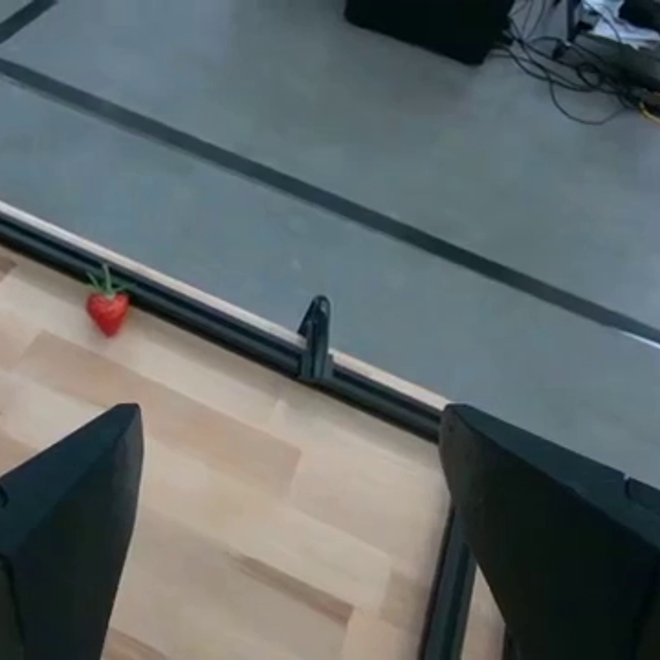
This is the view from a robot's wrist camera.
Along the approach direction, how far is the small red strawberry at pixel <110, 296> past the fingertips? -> 0.348 m.
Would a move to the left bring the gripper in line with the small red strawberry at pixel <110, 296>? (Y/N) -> Y.
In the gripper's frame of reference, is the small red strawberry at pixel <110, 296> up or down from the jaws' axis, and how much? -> 0.083 m down.
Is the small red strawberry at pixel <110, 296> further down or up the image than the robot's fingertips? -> Up.
